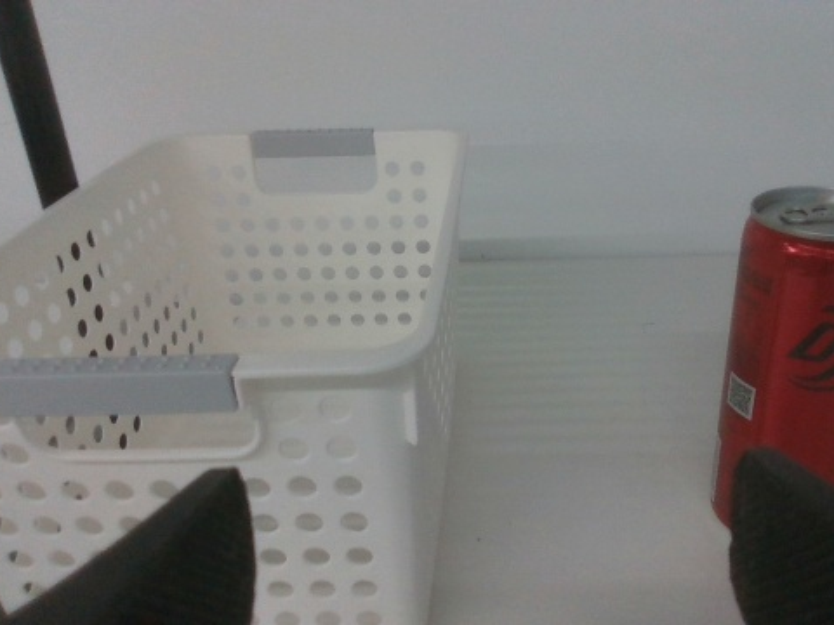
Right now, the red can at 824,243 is 19.2 cm from the gripper tips.
